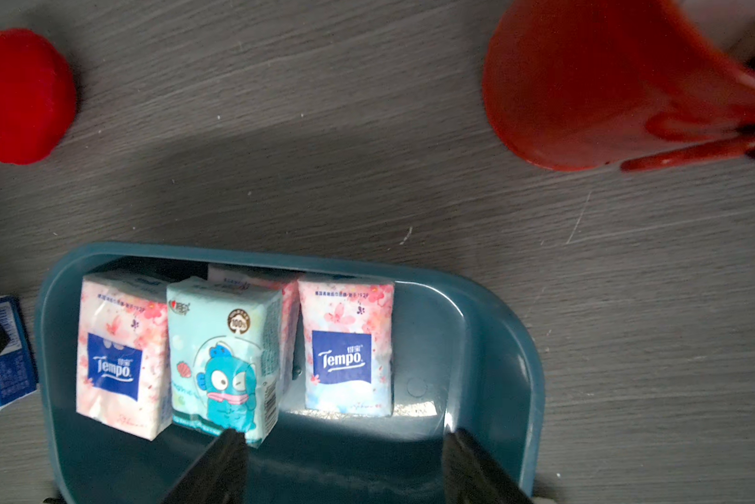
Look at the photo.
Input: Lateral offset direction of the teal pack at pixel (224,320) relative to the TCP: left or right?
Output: Left
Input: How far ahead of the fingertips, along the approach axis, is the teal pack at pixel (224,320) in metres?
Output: Around 0.054 m
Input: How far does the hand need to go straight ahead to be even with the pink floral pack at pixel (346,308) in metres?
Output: Around 0.075 m
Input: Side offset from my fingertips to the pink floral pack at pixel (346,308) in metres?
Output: Left: 0.006 m
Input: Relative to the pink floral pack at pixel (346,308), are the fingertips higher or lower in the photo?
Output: Lower
